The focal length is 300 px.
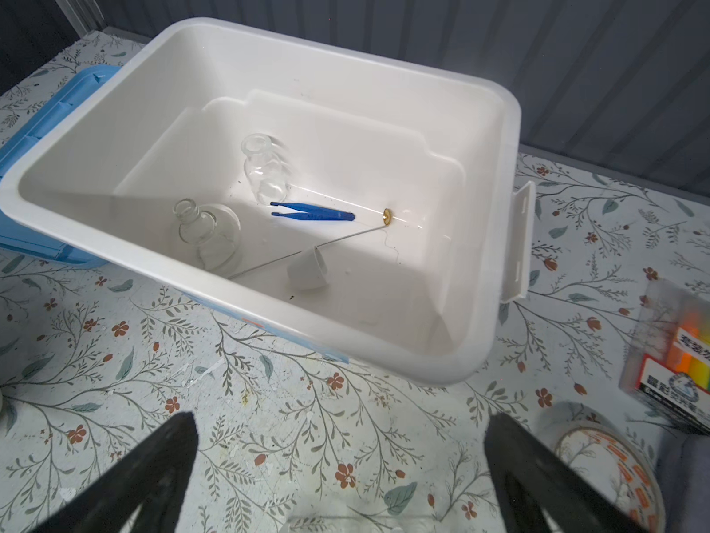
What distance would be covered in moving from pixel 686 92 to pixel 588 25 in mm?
144

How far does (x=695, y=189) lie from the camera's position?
1.497ft

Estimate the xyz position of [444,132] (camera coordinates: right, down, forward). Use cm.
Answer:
(8.4, -11.9, 28.4)

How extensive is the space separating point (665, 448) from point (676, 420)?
0.027m

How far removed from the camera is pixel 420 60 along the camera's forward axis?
448 mm

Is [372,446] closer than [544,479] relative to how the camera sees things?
No

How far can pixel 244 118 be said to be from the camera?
1.131ft

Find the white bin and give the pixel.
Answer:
(416, 300)

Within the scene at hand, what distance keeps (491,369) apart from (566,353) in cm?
8.5

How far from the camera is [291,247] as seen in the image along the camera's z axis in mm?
371

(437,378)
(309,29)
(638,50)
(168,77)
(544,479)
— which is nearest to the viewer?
(544,479)

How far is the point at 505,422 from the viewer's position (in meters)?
0.092

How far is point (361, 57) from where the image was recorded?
0.258 metres

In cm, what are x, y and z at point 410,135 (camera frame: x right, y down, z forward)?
(5.4, -12.2, 29.7)

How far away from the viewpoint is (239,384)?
0.990ft

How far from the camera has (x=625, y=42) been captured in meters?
0.354

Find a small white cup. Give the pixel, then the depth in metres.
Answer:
(309, 272), 0.321 metres

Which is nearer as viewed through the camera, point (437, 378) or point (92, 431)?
point (437, 378)

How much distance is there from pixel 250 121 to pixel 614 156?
0.525 metres
